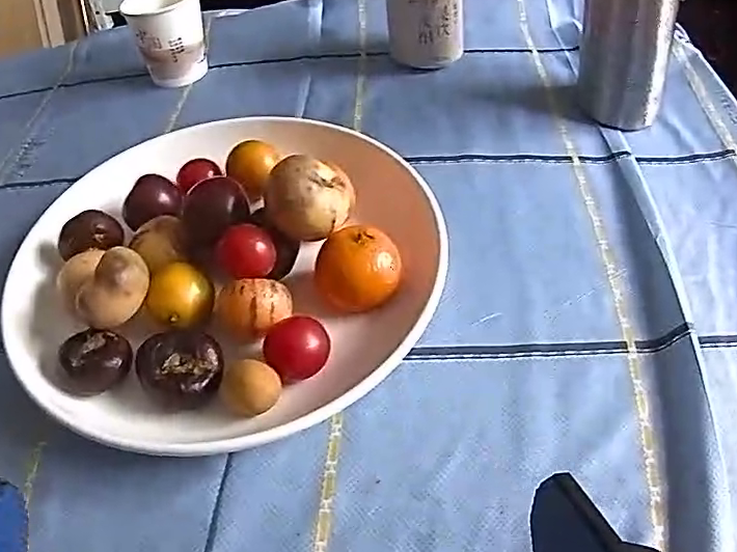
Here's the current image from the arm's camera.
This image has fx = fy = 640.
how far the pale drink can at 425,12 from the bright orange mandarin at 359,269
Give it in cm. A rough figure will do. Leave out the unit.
27
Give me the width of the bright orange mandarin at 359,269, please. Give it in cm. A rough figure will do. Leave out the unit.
5
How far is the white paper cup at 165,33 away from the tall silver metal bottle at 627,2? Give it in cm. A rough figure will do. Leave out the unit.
37
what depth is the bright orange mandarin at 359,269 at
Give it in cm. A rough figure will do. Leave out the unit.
32
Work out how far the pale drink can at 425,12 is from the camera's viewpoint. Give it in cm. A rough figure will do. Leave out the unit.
47
